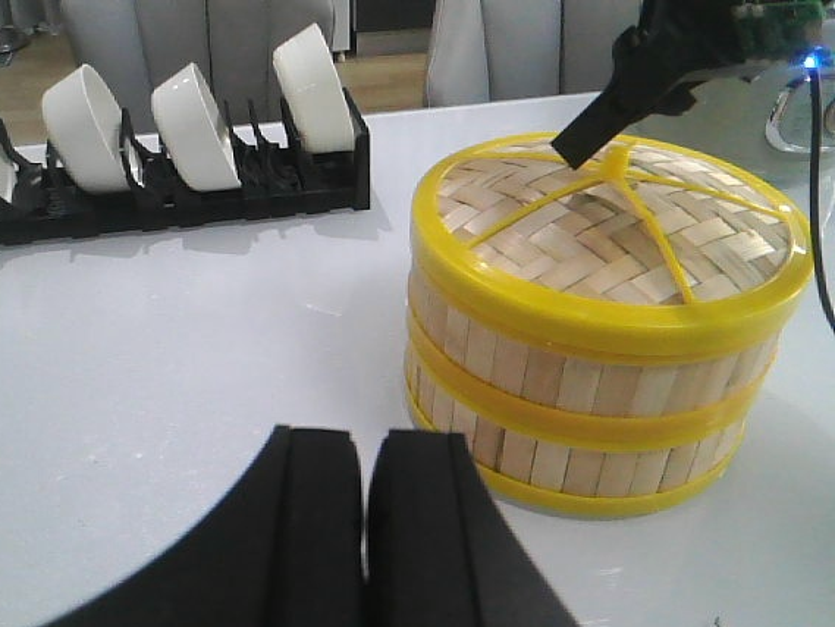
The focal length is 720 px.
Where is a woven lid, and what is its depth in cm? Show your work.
Location: (656, 250)
Edges: (413, 238), (807, 256)
Span in pixels = √((807 - 413)² + (256 - 238)²) = 394 px
Physical span ≈ 20.5 cm
Depth = focal length × physical span / span in pixels = 720 × 20.5 / 394 = 37.5 cm
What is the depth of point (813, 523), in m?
0.410
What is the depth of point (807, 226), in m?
0.401
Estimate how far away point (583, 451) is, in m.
0.386
